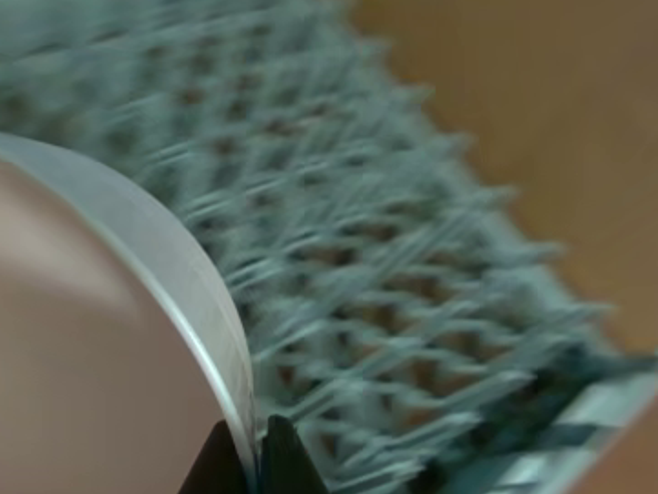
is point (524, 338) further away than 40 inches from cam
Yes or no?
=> No
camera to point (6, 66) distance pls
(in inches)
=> Roughly 15.3 inches
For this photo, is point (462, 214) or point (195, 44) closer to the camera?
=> Point (195, 44)
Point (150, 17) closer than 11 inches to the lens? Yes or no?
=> No
